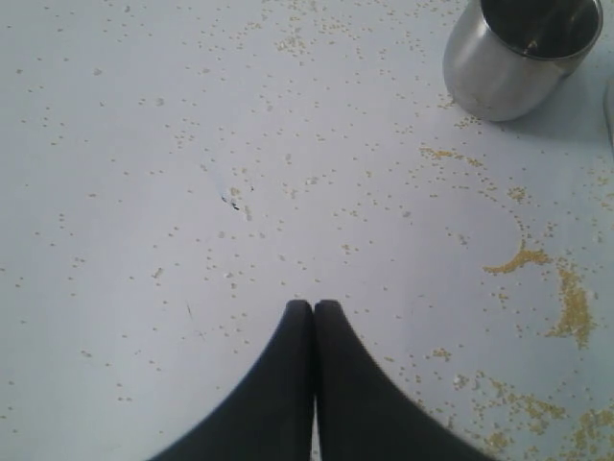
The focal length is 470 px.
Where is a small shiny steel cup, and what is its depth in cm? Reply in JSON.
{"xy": [512, 50], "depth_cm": 24.9}
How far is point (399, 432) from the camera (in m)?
0.065
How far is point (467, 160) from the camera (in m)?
0.306
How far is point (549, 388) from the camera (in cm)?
26.4
